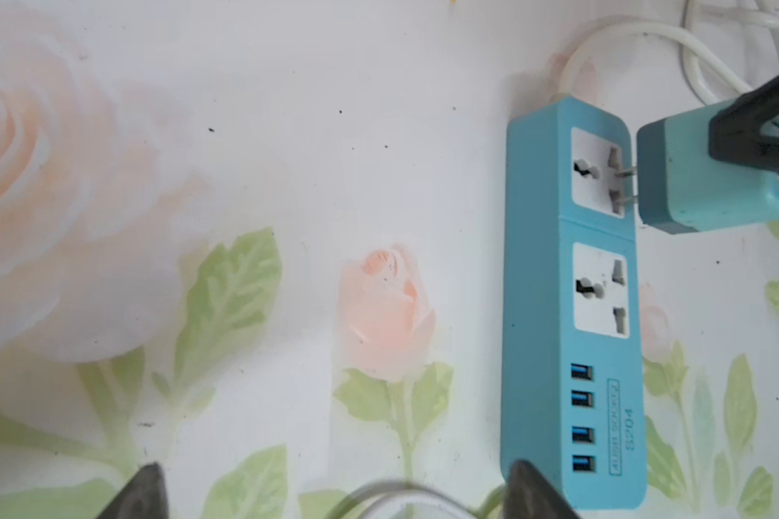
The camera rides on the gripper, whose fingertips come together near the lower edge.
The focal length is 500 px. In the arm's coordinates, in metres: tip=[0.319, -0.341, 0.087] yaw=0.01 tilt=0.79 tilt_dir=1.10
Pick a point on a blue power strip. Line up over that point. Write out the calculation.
Blue power strip: at (570, 322)
Spot straight below the gripper: (240, 422)
Error right in the image ≈ 0.126 m
Error up in the image ≈ 0.031 m
Image right, in the arm's axes = (cos(yaw), sin(yaw)) = (cos(0.01), sin(0.01)) = (1.000, 0.010)
Image up, in the arm's axes = (-sin(yaw), cos(yaw)) = (-0.010, 1.000)
Move = error right × image right + error up × image up = 0.126 × (1.000, 0.010) + 0.031 × (-0.010, 1.000) = (0.126, 0.032) m
Target = tip + move = (0.319, -0.341) + (0.126, 0.032) = (0.445, -0.309) m
Distance to move = √(0.126² + 0.032²) = 0.130 m
Lined up already (within 0.02 m)? 0.130 ≥ 0.02, so no
